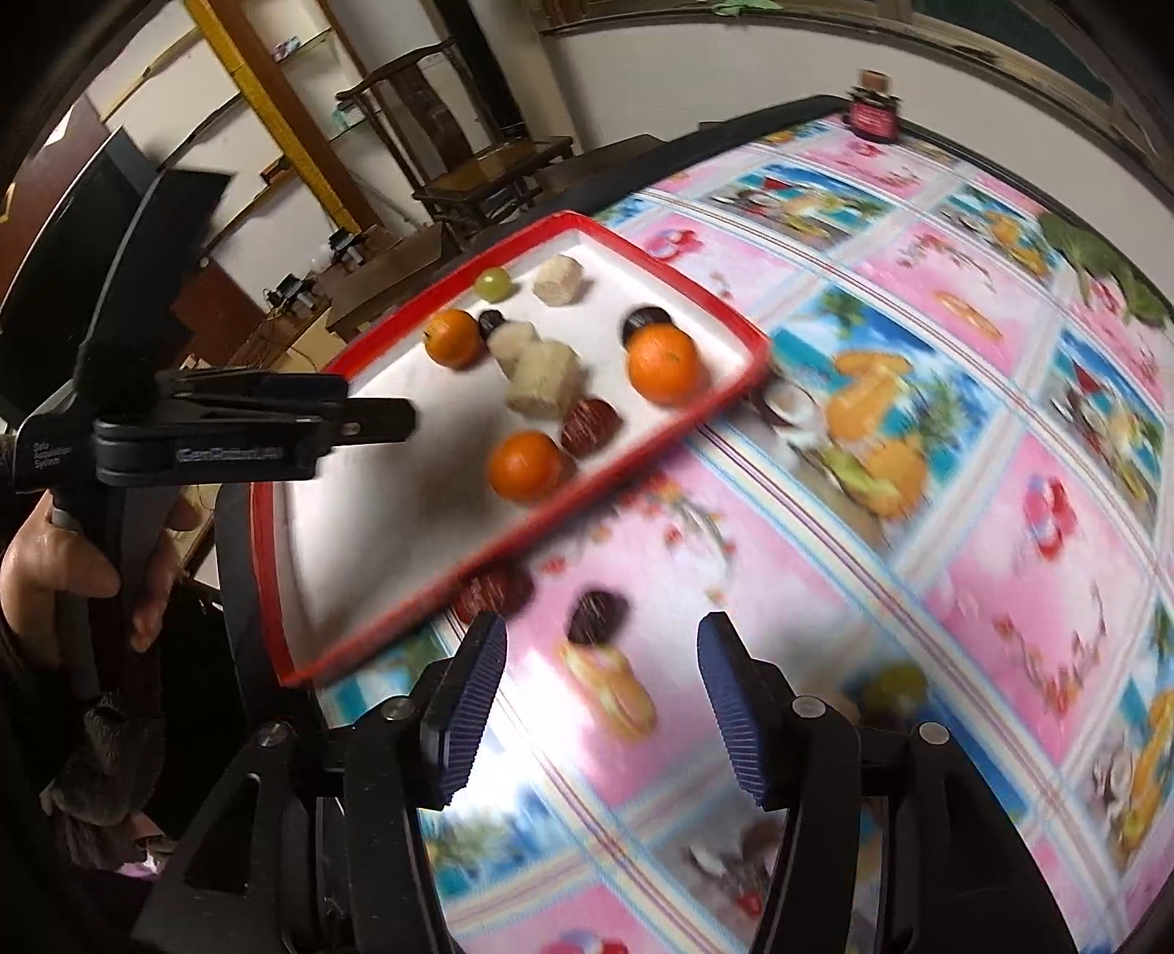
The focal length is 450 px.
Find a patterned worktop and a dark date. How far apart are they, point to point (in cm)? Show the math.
Patterned worktop: at (953, 588), depth ≈ 14.8 cm
Dark date: at (597, 617), depth ≈ 17.4 cm
Difference in the image plane ≈ 15.4 cm
Depth difference = 17.4 - 14.8 = 2.6 cm
Total distance = √(difference in the image plane² + depth difference²) = √(15.4² + 2.6²) = 15.6 cm
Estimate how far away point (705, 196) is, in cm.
30.2
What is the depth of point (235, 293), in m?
1.293
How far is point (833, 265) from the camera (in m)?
0.237
